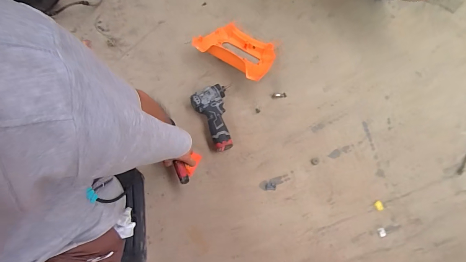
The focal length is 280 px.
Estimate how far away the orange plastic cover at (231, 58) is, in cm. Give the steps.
Edges: (195, 37), (264, 76)
Actual size ≈ 25.5 cm
Size in pixels = √((264 − 195)² + (76 − 37)²) = 79 px
Depth = focal length × actual size ÷ size in pixels = 280 × 25.5 ÷ 79 = 90.4 cm
